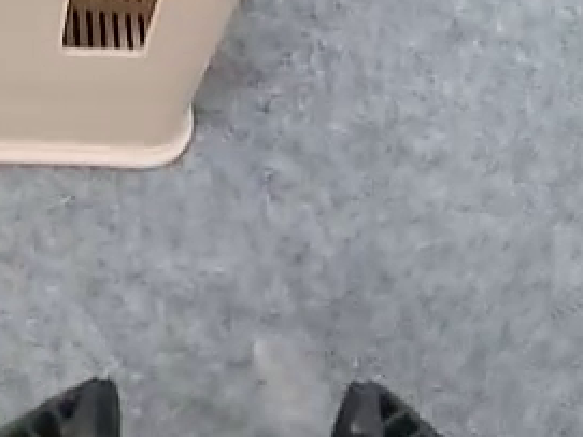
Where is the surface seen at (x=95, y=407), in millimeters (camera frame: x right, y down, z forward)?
(-25, 24, 121)

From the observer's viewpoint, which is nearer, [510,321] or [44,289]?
[44,289]

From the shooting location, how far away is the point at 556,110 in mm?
382

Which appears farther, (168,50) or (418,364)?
(418,364)

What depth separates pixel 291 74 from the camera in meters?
0.352

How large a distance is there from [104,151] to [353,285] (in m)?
0.091

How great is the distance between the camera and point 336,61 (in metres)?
0.361

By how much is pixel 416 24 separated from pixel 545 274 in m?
0.109

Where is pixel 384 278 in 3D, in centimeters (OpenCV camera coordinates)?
(3.0, 2.0, 32.3)

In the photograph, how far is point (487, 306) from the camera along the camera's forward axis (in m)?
0.330

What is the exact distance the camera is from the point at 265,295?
0.306 meters

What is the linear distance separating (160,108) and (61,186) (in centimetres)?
4.2

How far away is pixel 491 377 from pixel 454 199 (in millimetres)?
65

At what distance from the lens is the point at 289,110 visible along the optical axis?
344 mm

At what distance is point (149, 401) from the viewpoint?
0.278 m

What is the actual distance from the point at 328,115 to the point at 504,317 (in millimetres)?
92

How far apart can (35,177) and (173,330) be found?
0.216 ft

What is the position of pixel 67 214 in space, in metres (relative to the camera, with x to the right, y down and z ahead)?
(-0.070, -0.001, 0.298)

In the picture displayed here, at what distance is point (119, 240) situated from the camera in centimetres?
30.0

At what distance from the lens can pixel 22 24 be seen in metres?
0.241

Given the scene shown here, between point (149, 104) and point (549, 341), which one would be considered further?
point (549, 341)
